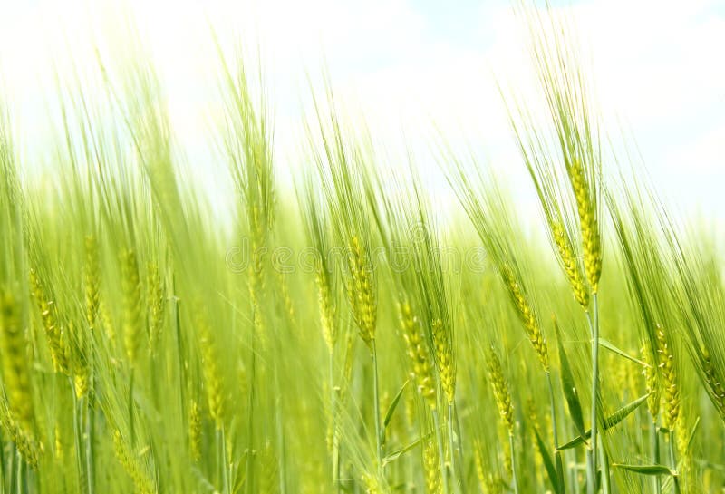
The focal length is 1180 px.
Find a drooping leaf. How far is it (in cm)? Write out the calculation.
Position in the image: (569, 385)
Opposite edges: (554, 320), (581, 434)
Apparent size = √((581 − 554)² + (434 − 320)²) = 117 px
Actual size ≈ 7.3 cm
Distance from the camera = focal length × actual size ÷ apparent size = 1180 × 7.3 ÷ 117 = 73.6 cm
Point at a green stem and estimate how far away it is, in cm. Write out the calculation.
Position in the image: (252, 402)
Opposite edges: (248, 493), (254, 308)
Apparent size = √((254 − 248)² + (493 − 308)²) = 185 px
Actual size ≈ 10.2 cm
Distance from the camera = focal length × actual size ÷ apparent size = 1180 × 10.2 ÷ 185 = 65.1 cm
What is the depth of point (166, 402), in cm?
59.7
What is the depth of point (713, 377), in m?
0.723
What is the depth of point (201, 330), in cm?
61.6
